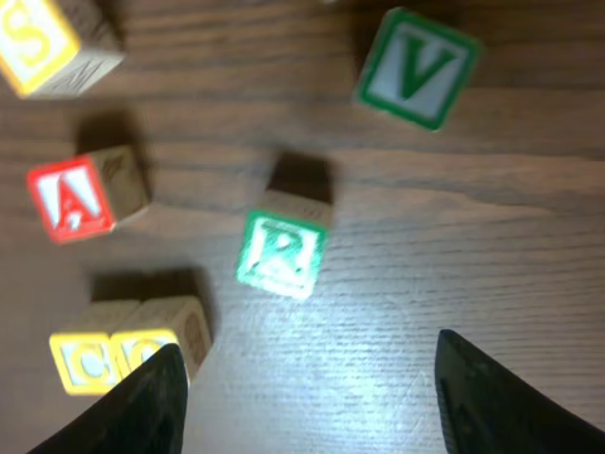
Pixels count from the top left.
Q: Point (477, 424) is it farther from camera than point (42, 160)?
A: Nope
Q: What's the camera's distance to point (572, 75)? No need to be exact. Answer in a sentence.
A: In camera coordinates, point (572, 75) has a depth of 15 centimeters.
Q: How far back from the lens is point (437, 246)? No need to be exact. Answer in a sentence.
A: The camera's distance to point (437, 246) comes out to 17 centimeters.
Q: How far into the scene is point (3, 145), counting from the camera? No need to be exact. Answer in a sentence.
A: Seen from the camera, point (3, 145) lies at a depth of 18 centimeters.
Q: Has point (419, 242) got more than 30 centimeters of space between it and the camera?
A: Nope
Q: how far away is point (523, 402) from the camera in this shot
No need to be exact. Answer in a sentence.
A: Along the camera's viewing axis, point (523, 402) is 6 centimeters out.
